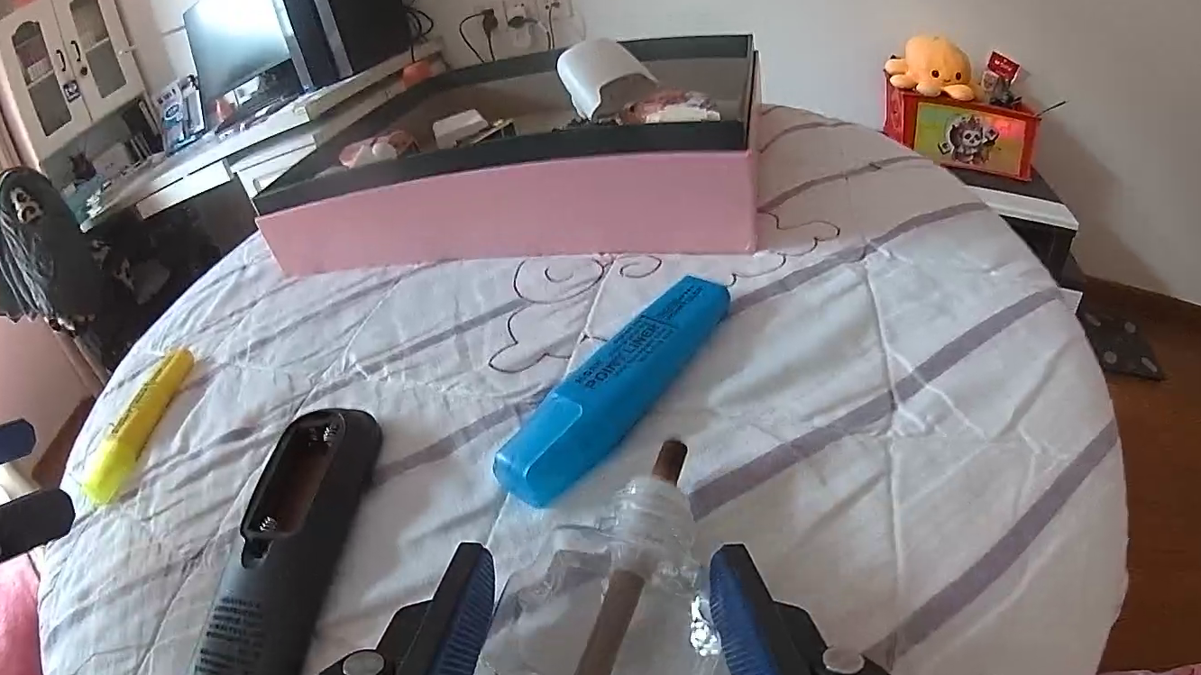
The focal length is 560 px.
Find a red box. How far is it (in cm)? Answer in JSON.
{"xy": [981, 138], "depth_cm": 82.5}
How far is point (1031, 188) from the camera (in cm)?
82.1
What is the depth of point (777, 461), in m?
0.147
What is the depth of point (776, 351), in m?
0.176
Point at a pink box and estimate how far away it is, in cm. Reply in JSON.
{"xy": [696, 199], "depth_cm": 21.1}
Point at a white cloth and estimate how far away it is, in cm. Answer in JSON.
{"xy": [896, 418], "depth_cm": 14.8}
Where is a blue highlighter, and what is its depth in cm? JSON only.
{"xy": [600, 402], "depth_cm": 15.9}
